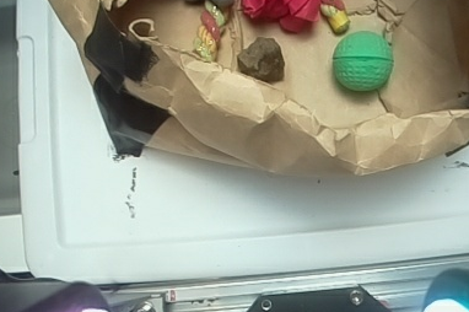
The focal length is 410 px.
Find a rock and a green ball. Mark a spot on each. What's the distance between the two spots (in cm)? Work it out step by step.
Rock: pixel (263, 58), depth ~ 26.5 cm
Green ball: pixel (362, 62), depth ~ 25.7 cm
Offset in the image plane ~ 6.3 cm
Depth offset = 26.5 - 25.7 = 0.8 cm
Distance = sqrt(offset in the image plane**2 + depth offset**2) = sqrt(6.3**2 + 0.8**2) = 6.4 cm
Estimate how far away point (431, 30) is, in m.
0.285
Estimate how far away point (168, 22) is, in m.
0.287
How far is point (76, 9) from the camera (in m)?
0.197
